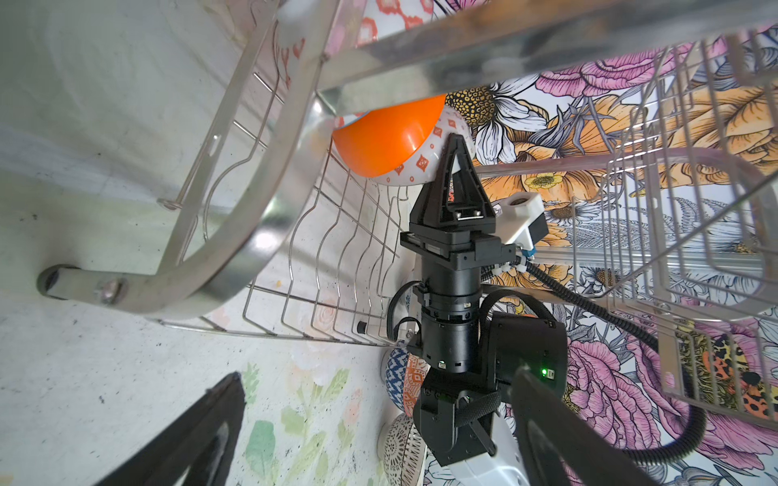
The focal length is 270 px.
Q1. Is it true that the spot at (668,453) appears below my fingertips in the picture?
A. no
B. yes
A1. B. yes

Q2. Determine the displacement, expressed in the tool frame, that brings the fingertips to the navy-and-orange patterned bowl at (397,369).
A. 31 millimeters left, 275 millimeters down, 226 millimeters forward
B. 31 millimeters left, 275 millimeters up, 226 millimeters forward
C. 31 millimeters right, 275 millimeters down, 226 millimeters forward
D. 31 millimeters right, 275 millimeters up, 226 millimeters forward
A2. C. 31 millimeters right, 275 millimeters down, 226 millimeters forward

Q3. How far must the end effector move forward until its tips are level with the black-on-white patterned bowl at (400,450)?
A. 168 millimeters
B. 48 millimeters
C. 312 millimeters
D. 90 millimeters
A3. A. 168 millimeters

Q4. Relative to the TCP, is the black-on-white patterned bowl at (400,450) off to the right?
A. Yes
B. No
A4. A. Yes

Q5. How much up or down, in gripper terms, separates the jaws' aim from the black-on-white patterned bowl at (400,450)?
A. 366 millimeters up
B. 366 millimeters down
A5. B. 366 millimeters down

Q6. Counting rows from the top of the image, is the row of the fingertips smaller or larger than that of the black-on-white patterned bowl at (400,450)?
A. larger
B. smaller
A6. B. smaller

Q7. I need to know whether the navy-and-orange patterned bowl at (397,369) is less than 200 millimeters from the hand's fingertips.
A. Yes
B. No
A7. B. No

